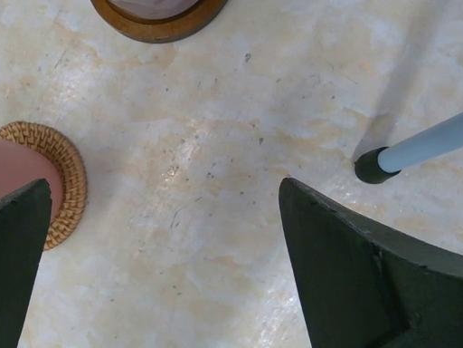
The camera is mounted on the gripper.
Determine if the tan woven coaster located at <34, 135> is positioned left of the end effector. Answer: Yes.
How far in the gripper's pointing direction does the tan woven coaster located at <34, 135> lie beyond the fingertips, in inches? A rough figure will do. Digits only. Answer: 4
